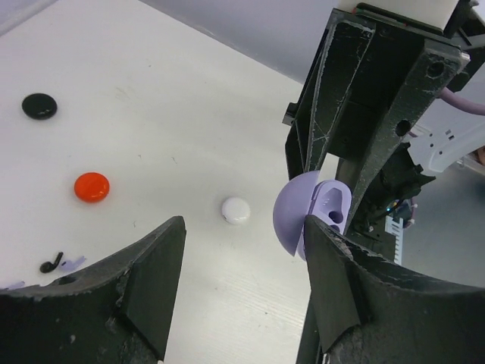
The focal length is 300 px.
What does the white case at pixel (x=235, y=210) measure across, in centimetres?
Best guess: 5.0 centimetres.
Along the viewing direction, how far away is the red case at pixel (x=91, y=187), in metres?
It's roughly 0.445 metres from the lens.
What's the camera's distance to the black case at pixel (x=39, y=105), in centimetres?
Roughly 48.3 centimetres.
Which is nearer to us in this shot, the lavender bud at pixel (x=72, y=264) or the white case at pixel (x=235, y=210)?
It's the lavender bud.
